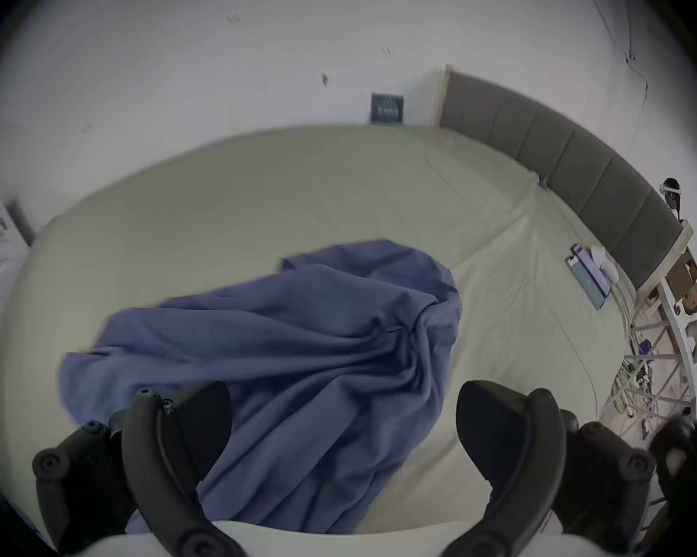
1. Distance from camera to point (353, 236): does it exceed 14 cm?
yep
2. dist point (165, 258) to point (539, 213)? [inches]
33.0 in
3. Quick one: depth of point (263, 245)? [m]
0.313 m
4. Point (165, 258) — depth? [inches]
11.1 in
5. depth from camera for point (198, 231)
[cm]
32.4 cm
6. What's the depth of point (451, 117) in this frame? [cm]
82.5 cm
